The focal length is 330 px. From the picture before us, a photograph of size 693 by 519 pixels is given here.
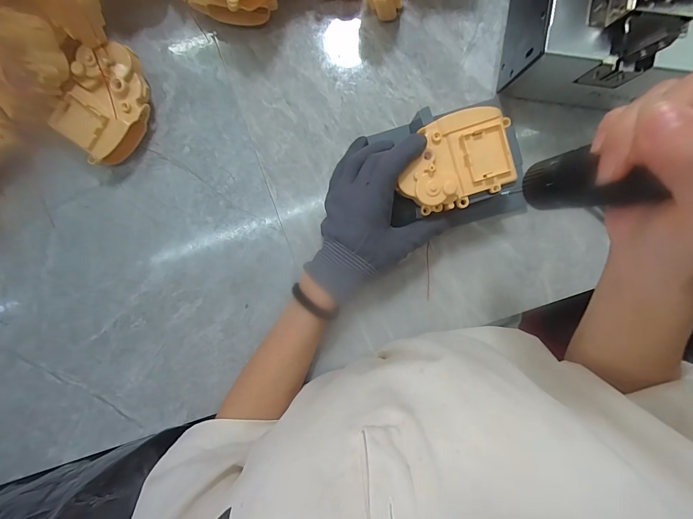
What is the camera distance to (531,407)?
0.195m

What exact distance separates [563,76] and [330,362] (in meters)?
0.363

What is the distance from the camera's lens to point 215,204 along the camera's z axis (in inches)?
13.37

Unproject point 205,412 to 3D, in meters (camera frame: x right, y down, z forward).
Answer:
(-0.151, 0.164, 0.358)

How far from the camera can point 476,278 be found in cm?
34.7

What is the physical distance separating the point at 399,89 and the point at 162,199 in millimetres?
265

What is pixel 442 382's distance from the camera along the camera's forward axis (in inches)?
8.50

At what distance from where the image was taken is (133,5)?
1.037 feet

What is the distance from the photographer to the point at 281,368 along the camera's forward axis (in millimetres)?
300

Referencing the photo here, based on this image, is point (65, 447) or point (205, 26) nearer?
point (205, 26)

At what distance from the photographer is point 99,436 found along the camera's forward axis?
1.178 feet

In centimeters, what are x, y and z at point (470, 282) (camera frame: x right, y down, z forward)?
(12.9, 2.5, 34.8)

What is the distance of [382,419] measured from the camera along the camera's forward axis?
0.198m

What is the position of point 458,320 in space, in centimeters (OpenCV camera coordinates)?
(11.7, 6.5, 35.0)

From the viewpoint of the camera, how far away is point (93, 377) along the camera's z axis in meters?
0.352

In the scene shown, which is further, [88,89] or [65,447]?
[65,447]

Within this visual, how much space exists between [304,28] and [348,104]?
86mm

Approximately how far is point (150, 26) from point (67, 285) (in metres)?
0.276

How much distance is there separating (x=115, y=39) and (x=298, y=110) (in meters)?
0.192

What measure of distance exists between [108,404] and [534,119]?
53.7cm
